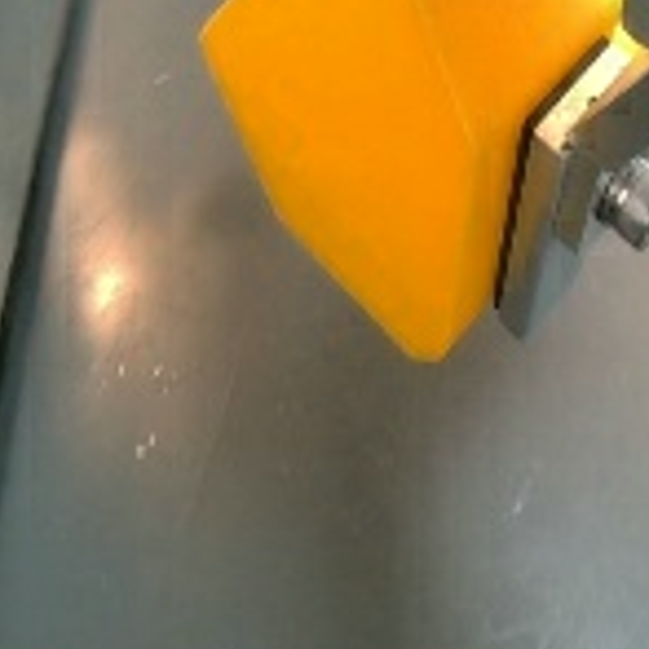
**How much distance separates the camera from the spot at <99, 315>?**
0.256 metres

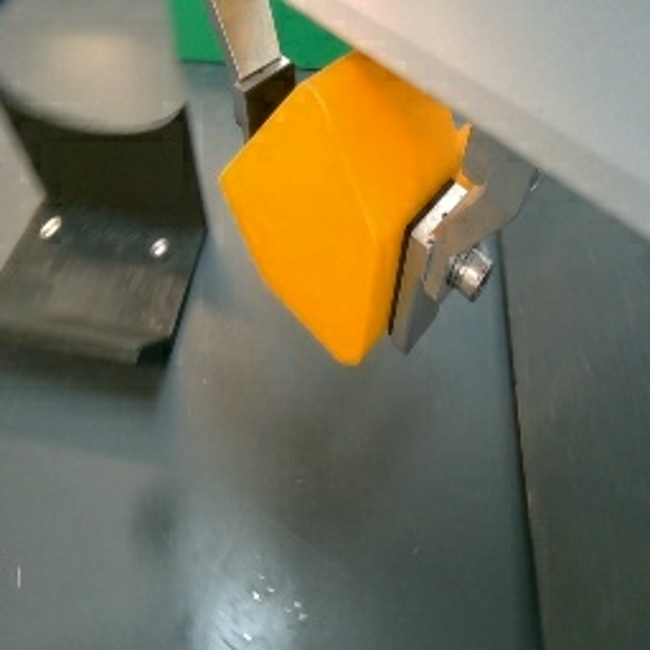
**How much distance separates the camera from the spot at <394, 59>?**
0.079 metres

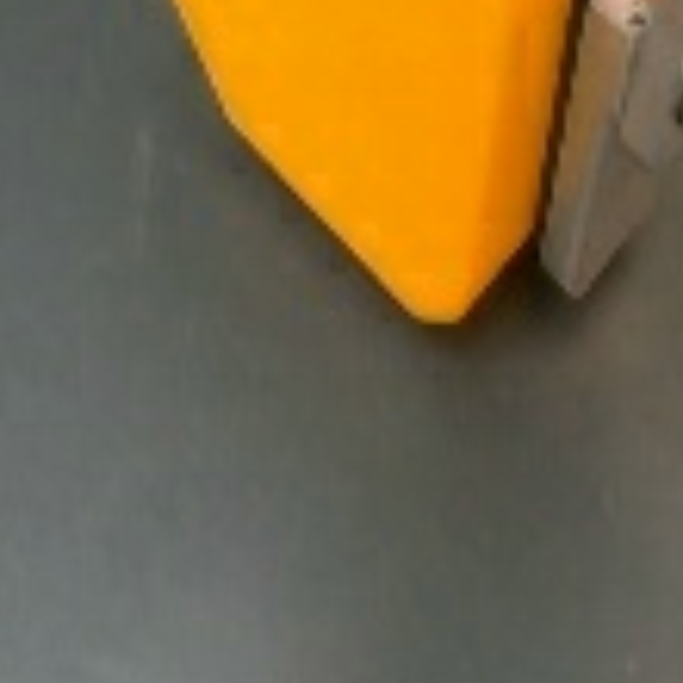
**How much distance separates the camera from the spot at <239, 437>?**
0.131 metres

